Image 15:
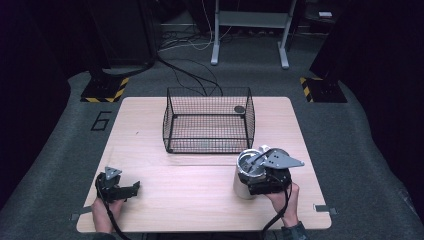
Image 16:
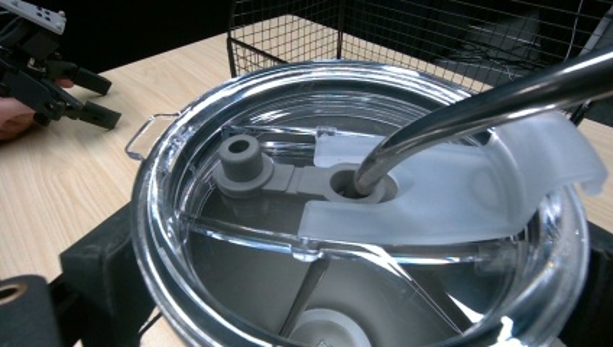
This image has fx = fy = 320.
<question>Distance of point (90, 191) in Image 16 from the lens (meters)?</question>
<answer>0.317</answer>
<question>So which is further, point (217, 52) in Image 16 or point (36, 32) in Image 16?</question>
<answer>point (217, 52) in Image 16</answer>
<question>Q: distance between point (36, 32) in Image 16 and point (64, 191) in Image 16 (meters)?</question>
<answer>0.168</answer>
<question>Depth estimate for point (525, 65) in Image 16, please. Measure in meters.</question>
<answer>1.723</answer>
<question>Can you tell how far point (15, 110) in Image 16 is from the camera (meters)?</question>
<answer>0.332</answer>
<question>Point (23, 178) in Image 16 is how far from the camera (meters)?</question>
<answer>0.330</answer>
